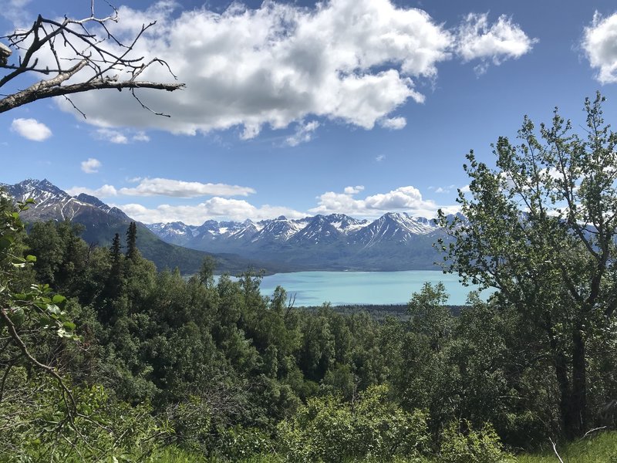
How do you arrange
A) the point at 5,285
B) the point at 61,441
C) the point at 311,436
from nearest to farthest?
the point at 5,285, the point at 61,441, the point at 311,436

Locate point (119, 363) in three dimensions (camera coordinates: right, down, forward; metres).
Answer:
(-25.33, 17.59, 47.88)

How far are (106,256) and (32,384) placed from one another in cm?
6122

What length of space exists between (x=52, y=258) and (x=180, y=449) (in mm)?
57180

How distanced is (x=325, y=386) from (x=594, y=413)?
50012mm

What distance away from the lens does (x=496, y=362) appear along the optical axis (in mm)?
14211

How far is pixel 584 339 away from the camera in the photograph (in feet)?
40.0

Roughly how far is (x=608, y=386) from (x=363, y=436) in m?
12.4

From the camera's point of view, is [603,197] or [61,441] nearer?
[61,441]

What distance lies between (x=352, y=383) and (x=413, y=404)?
4203cm

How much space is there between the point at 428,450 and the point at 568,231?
11646 millimetres

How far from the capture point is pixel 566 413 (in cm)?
1330

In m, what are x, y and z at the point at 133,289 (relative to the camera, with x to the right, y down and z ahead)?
(-29.78, 9.93, 61.00)

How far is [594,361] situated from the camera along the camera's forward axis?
1428cm

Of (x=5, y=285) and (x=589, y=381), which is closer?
(x=5, y=285)

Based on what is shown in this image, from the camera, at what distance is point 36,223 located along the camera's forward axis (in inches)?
2076

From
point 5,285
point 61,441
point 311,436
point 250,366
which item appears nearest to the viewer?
point 5,285

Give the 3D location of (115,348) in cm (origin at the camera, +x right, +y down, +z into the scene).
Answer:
(-2784, 1684, 5156)

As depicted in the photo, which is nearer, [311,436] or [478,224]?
[311,436]

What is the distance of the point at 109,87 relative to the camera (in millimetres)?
2768

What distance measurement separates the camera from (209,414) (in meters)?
10.5

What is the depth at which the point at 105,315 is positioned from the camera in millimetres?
56844

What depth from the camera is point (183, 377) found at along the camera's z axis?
52.2 metres
